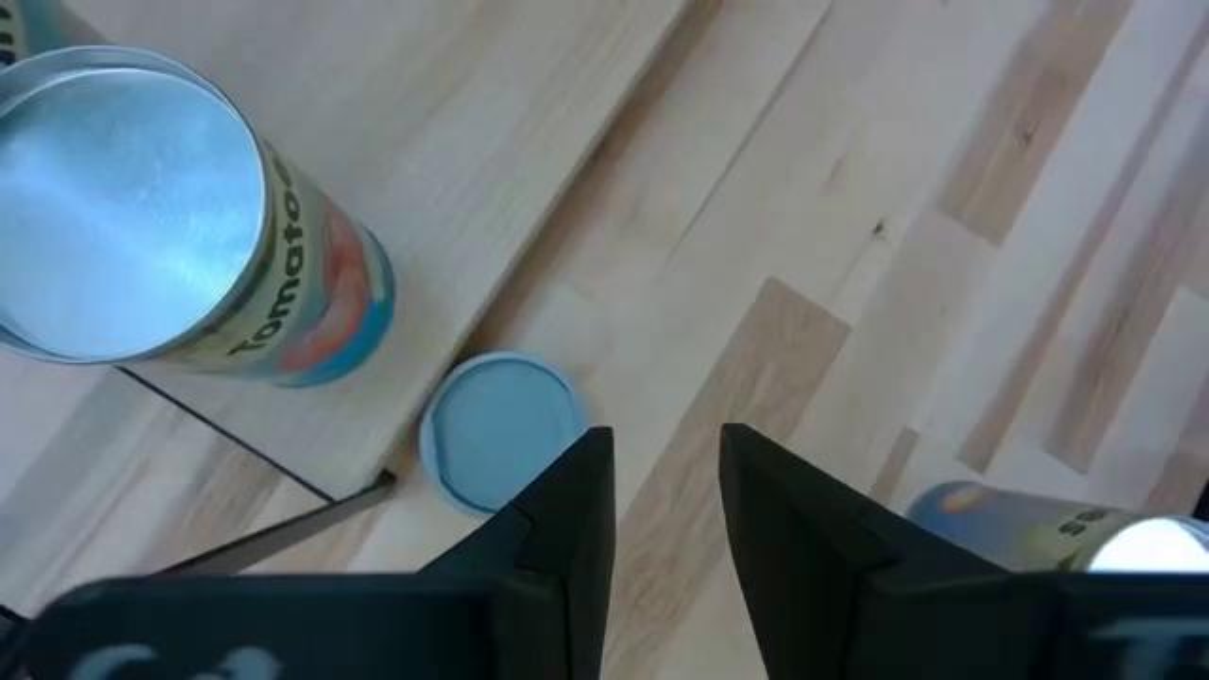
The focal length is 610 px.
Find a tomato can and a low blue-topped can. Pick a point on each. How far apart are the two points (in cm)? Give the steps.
Tomato can: pixel (180, 235), depth ≈ 13.0 cm
Low blue-topped can: pixel (495, 429), depth ≈ 24.5 cm
Difference across the image ≈ 7.4 cm
Depth difference = 24.5 - 13.0 = 11.5 cm
Distance = √(difference across the image² + depth difference²) = √(7.4² + 11.5²) = 13.7 cm
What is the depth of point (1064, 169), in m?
0.307
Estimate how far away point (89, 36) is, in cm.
18.4
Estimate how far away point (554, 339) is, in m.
0.276
